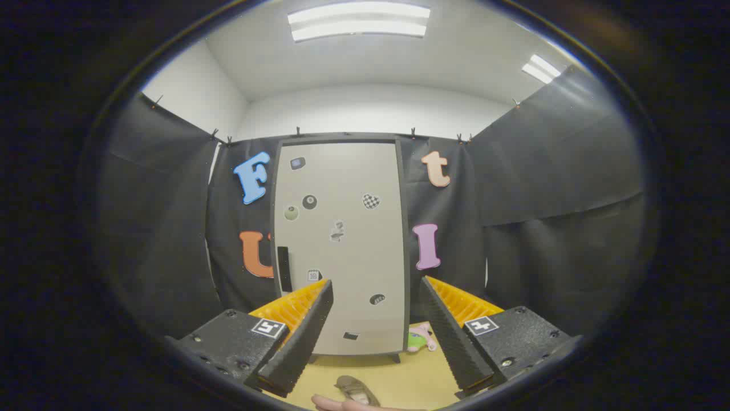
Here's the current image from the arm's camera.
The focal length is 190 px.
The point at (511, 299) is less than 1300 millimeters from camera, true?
yep
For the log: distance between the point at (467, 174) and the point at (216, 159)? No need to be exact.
1940 millimeters
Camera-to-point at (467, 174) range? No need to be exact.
1130 millimeters
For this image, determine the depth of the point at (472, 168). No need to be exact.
1095 millimeters
